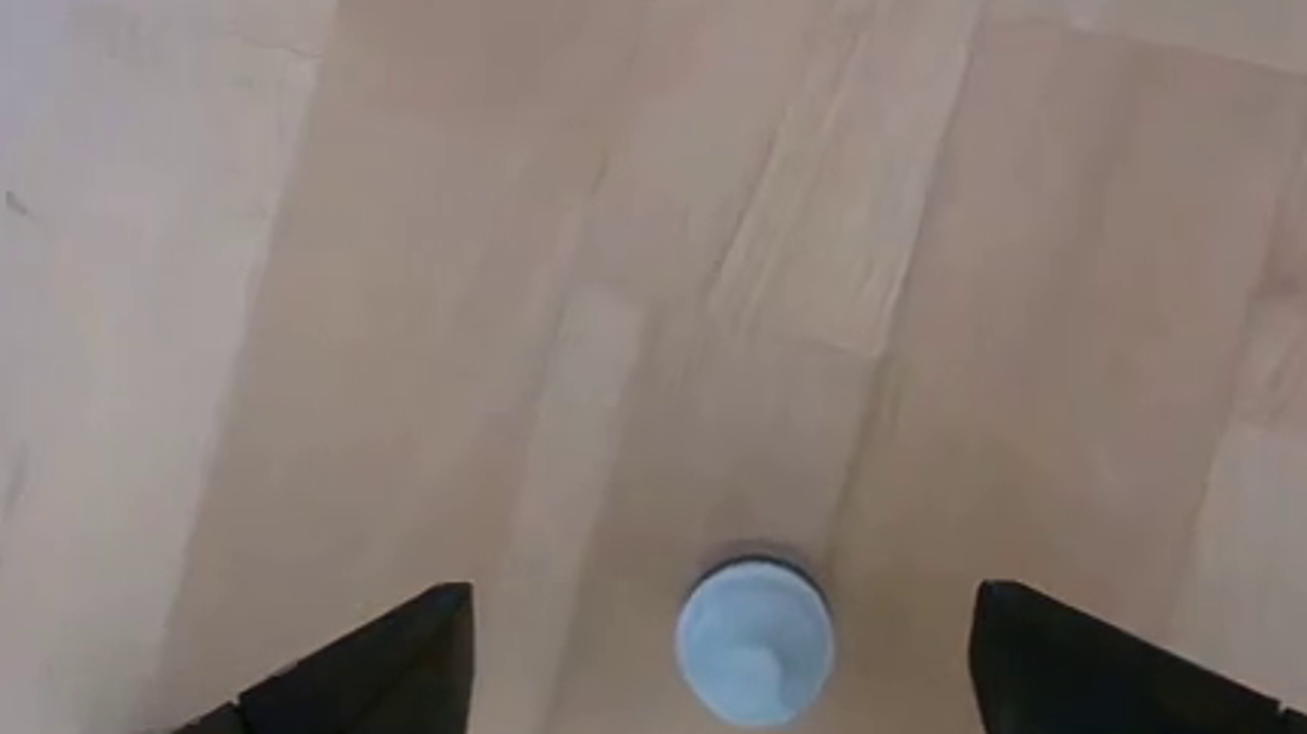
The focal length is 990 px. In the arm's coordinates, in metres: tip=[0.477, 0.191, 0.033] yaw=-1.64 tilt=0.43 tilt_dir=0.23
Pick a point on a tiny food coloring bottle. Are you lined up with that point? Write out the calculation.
Tiny food coloring bottle: at (756, 644)
Going straight down, the gripper lands at: (736, 627)
Offset right in the picture ~ 0.002 m
Offset up in the picture ~ -0.002 m
Picture right, in the arm's axes = (cos(yaw), sin(yaw)) = (cos(-1.64), sin(-1.64)) = (-0.069, -0.998)
Picture up, in the arm's axes = (-sin(yaw), cos(yaw)) = (0.998, -0.069)
Move = offset right * picture right + offset up * picture up = 0.002 * (-0.069, -0.998) + (-0.002) * (0.998, -0.069) = (-0.002, -0.002) m
Target = tip + move = (0.477, 0.191) + (-0.002, -0.002) = (0.475, 0.189) m
Distance to move = sqrt((-0.002)**2 + (-0.002)**2) = 0.003 m
Lined up (within 0.02 m)? 0.003 < 0.02, so yes
